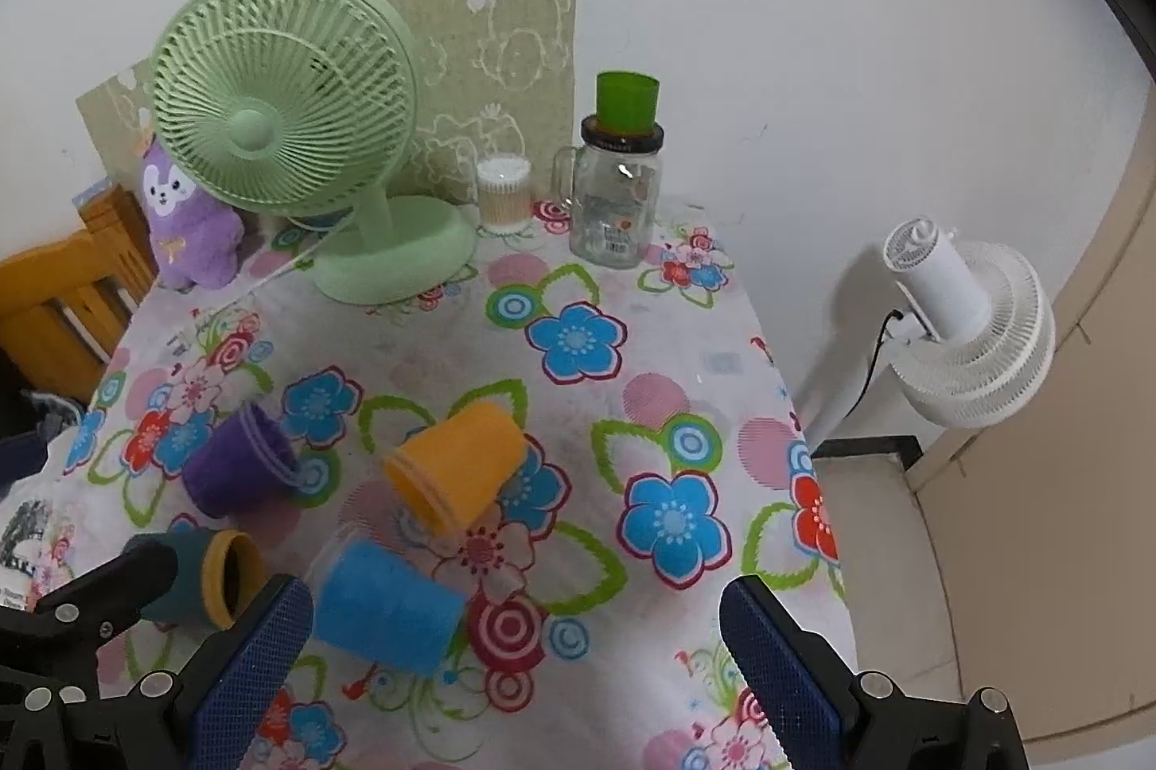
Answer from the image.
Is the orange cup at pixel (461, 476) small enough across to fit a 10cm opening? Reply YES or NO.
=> YES
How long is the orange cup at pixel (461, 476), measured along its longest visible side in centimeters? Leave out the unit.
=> 9.3
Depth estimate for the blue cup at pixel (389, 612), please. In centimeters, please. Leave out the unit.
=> 23.6
